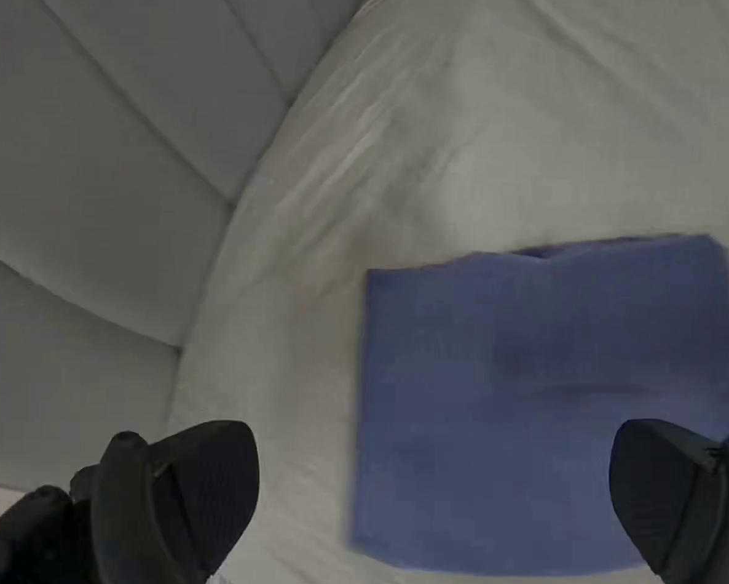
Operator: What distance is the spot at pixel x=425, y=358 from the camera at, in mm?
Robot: Maybe 211 mm.
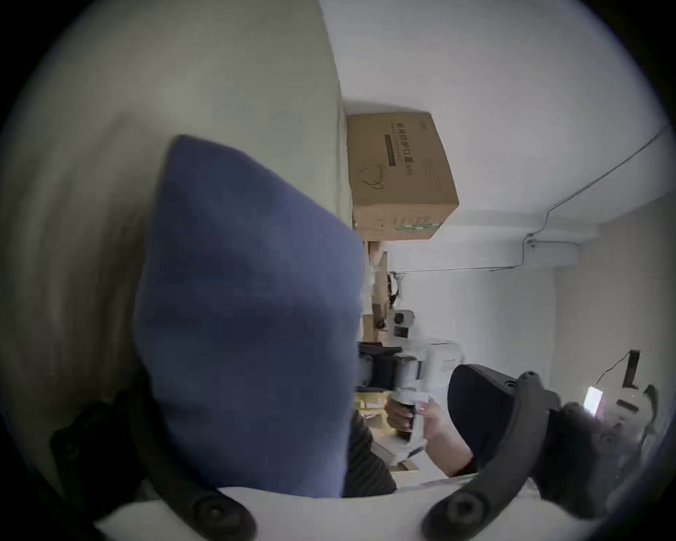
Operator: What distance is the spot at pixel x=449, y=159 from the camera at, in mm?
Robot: Maybe 1231 mm.
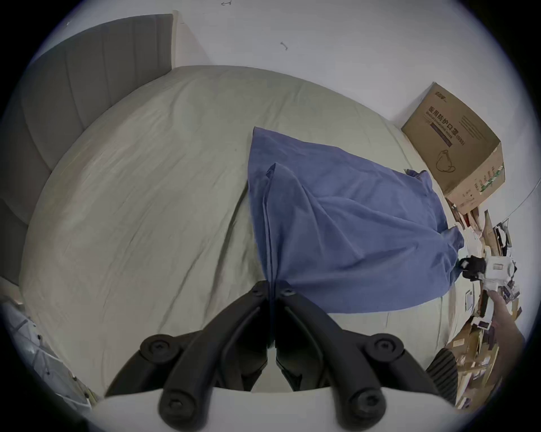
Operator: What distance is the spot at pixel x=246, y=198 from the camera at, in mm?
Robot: Maybe 197 mm.
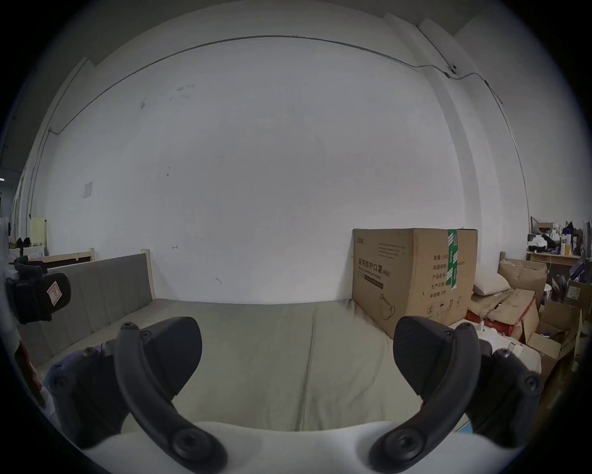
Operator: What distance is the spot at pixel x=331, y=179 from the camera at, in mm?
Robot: Maybe 1142 mm.
